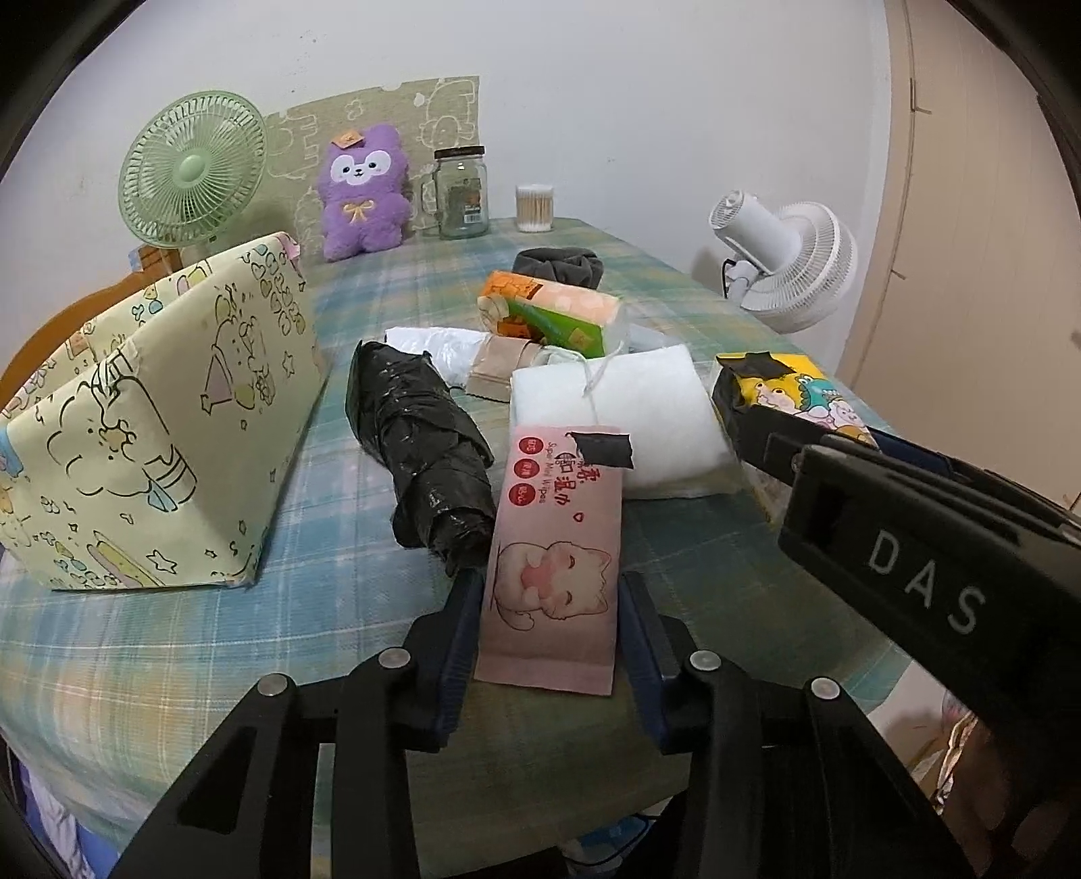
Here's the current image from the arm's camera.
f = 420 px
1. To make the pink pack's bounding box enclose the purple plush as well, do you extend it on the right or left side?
Left
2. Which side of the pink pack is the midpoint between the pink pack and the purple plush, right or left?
Left
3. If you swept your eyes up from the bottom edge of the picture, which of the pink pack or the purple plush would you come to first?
The pink pack
